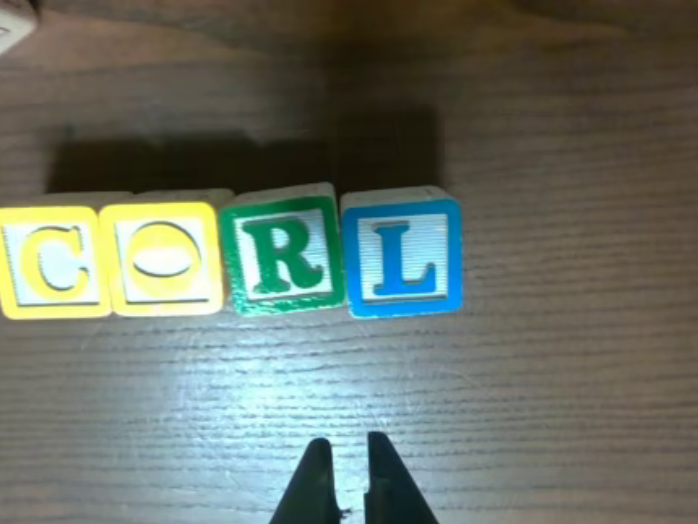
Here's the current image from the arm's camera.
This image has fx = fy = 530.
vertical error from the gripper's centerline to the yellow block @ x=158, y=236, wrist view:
2.8 cm up
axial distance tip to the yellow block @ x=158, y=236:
5.6 cm
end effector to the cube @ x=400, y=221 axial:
5.7 cm
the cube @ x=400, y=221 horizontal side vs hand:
right
